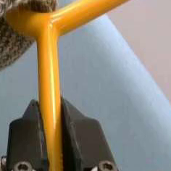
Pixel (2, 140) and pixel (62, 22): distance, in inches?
Roughly 17.3in.

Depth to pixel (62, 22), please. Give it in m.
Roughly 0.128m.

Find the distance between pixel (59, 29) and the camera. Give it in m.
Roughly 0.129m.

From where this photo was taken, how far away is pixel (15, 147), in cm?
Roughly 9.3cm.

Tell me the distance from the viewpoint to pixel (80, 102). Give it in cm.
Roughly 48.3cm.

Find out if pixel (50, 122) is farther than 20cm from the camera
No.

